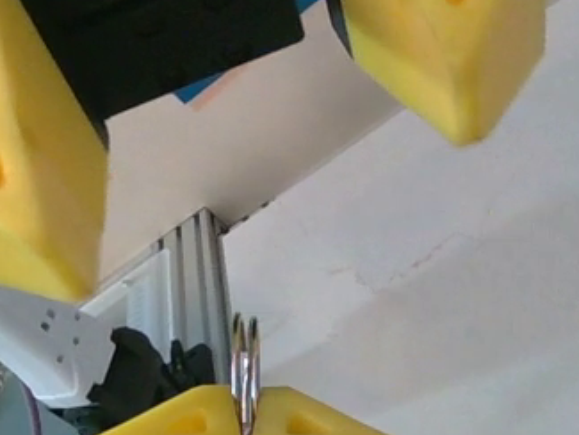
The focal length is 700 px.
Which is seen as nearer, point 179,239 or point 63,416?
point 63,416

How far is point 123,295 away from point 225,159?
21.2 centimetres

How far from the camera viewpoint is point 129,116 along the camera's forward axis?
0.767m

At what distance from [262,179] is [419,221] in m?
0.269

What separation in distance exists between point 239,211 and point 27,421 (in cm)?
35.7

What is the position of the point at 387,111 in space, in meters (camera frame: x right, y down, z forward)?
(0.114, -0.125, 0.823)

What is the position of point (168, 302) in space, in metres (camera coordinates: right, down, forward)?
(-0.138, 0.095, 0.793)

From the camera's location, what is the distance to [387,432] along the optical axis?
0.527 m

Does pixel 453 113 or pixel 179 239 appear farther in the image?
pixel 179 239

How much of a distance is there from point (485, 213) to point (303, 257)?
19.0 centimetres

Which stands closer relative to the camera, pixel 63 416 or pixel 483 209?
pixel 63 416

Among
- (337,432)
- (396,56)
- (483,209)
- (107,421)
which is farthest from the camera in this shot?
(483,209)

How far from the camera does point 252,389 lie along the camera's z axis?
0.090 metres

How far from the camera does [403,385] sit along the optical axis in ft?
1.775

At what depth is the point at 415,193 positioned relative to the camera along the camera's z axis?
660 mm

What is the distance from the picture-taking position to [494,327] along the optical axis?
52.4 centimetres

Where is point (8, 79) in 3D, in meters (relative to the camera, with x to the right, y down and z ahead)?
(-0.039, -0.019, 0.093)

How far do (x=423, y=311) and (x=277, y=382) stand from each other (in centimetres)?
14.5

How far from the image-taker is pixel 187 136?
0.797m

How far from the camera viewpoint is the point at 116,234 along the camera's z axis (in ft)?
2.866

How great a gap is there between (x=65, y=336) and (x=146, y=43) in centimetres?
41.7

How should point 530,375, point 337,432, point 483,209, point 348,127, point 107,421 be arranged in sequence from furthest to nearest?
point 348,127
point 483,209
point 107,421
point 530,375
point 337,432

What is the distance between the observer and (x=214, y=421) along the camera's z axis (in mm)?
82
